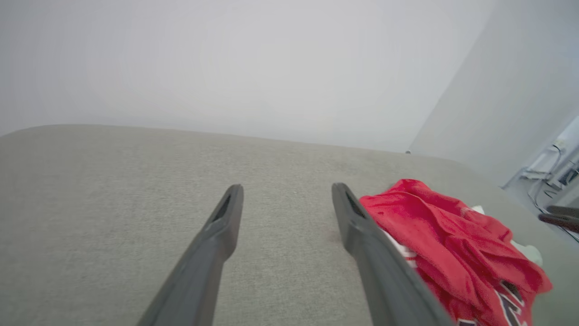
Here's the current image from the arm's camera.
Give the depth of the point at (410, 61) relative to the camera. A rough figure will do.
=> 0.62m
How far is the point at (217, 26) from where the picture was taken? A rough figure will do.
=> 0.45m
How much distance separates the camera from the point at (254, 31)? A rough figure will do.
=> 0.47m
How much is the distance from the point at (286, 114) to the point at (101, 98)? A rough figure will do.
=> 0.43m
